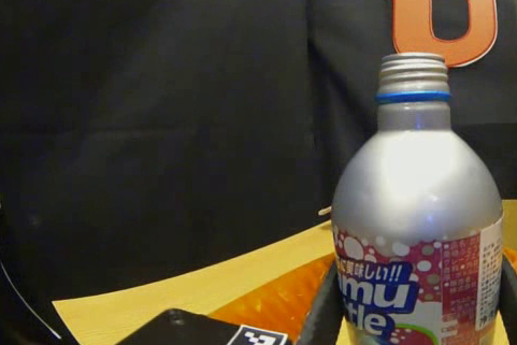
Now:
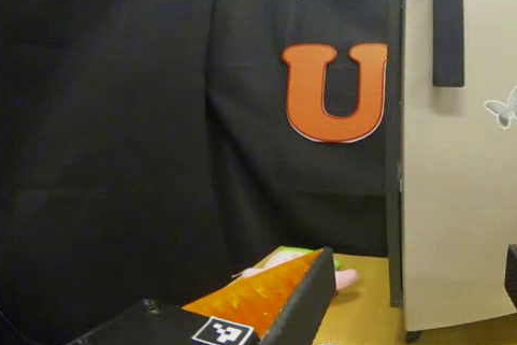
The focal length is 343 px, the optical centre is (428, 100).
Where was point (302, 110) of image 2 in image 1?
[410, 37]
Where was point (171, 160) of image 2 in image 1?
[267, 98]
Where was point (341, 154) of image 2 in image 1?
[453, 79]
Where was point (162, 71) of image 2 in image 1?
[259, 11]
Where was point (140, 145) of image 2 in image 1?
[232, 81]
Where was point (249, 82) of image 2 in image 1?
[353, 18]
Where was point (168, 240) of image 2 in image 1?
[255, 185]
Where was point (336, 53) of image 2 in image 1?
out of view
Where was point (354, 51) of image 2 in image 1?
out of view
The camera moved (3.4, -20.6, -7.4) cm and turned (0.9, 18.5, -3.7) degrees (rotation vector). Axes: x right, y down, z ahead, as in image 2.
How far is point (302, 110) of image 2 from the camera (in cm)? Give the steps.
Same point in image 1: (410, 37)
Lens distortion: too large to triangulate
Depth by eye ≈ 87.0 cm
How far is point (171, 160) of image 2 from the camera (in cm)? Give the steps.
Same point in image 1: (267, 98)
Lens distortion: too large to triangulate
Depth by eye ≈ 70.2 cm
